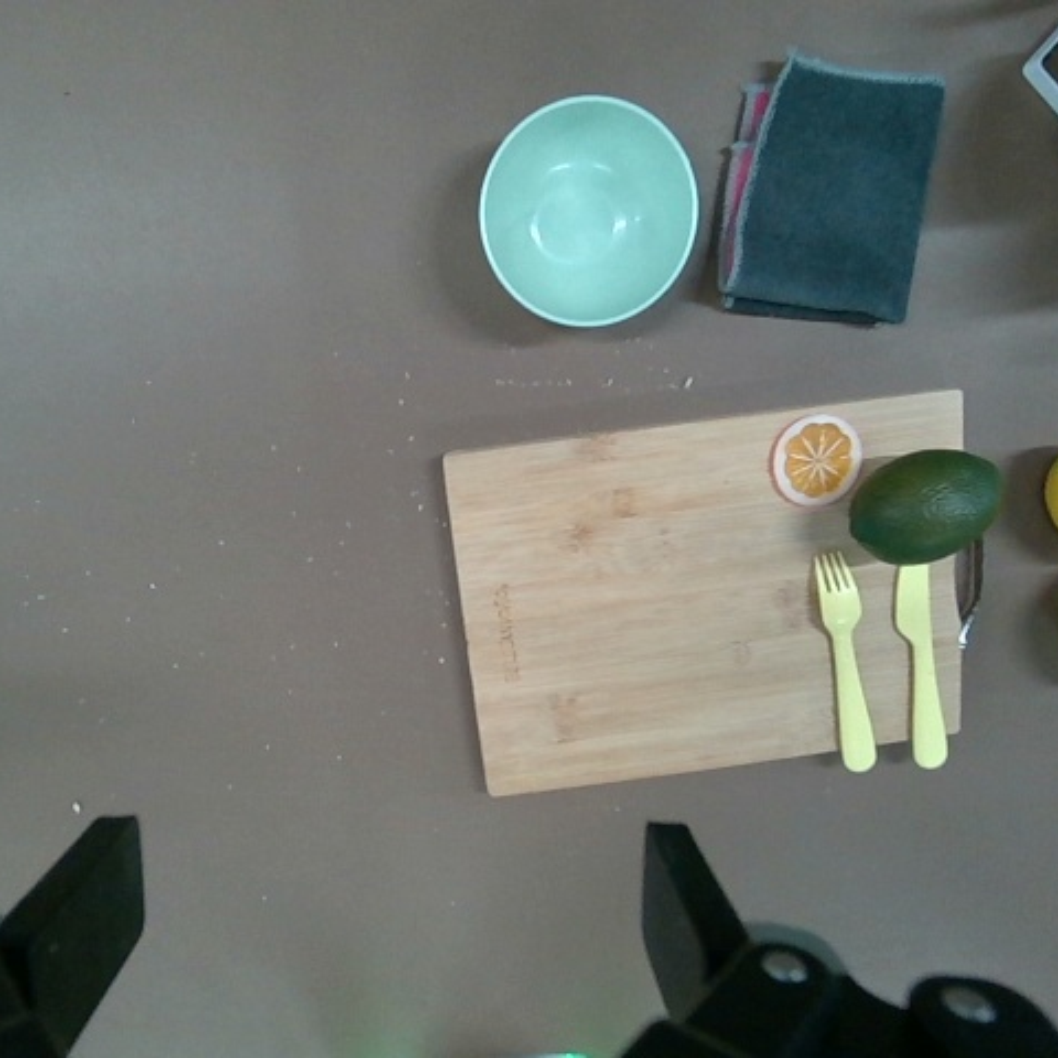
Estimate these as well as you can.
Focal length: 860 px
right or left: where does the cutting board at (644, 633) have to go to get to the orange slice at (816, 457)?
right
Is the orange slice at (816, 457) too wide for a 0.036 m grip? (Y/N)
Y
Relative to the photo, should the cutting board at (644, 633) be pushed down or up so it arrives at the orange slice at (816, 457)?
up
